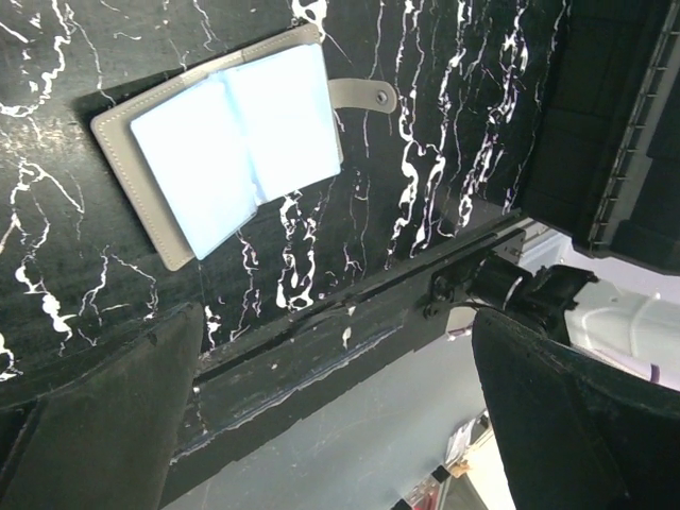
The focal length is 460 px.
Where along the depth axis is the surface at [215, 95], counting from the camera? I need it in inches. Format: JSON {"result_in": 11}
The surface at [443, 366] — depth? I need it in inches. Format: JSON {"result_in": 27}
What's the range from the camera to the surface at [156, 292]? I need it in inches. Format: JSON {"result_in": 12}
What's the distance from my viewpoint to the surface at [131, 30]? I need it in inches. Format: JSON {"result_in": 9}
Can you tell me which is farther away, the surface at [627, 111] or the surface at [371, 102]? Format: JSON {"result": "surface at [627, 111]"}
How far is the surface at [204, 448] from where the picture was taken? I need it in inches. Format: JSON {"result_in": 16}
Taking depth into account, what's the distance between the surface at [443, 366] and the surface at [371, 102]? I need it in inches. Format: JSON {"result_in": 18}
